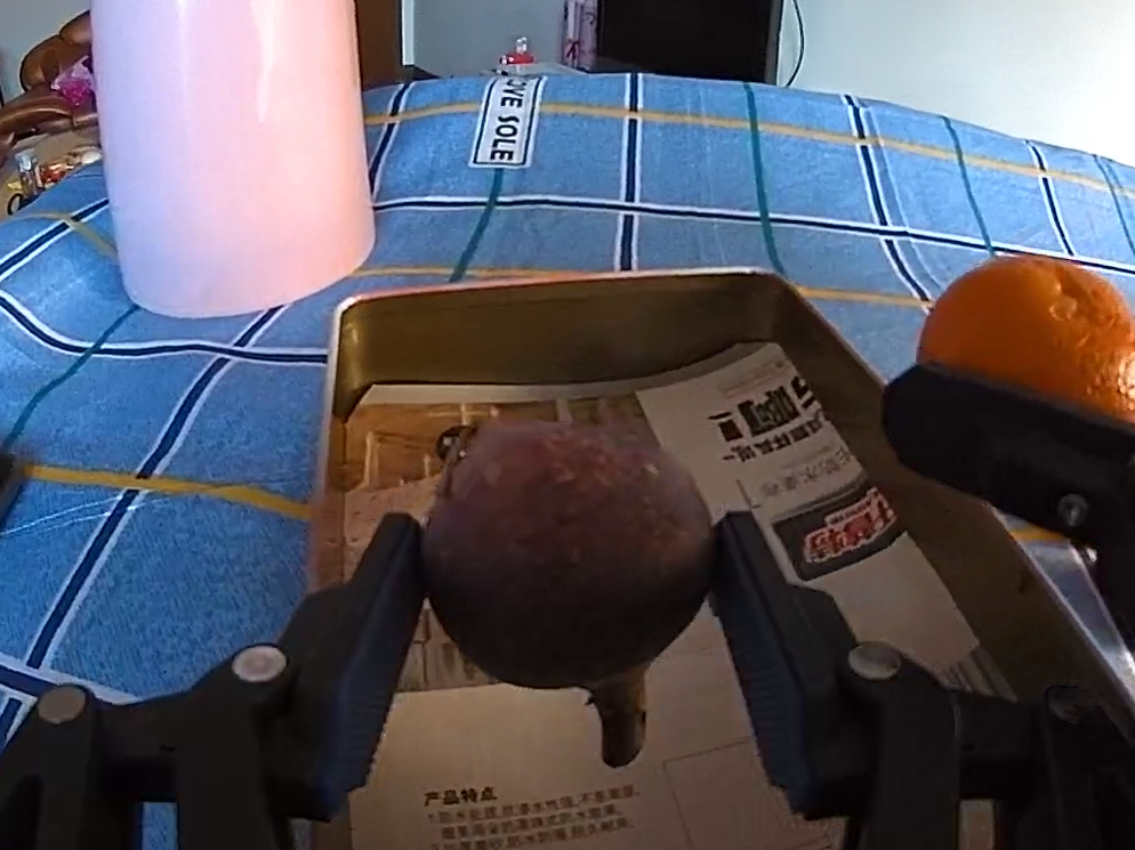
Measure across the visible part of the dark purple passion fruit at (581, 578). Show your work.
Real span ~ 4.4 cm
Endpoints: (428, 513), (688, 624)
Apparent span = sqrt((688 - 428)**2 + (624 - 513)**2) = 283 px
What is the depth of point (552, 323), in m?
0.230
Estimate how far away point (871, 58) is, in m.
1.450
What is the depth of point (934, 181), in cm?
40.8
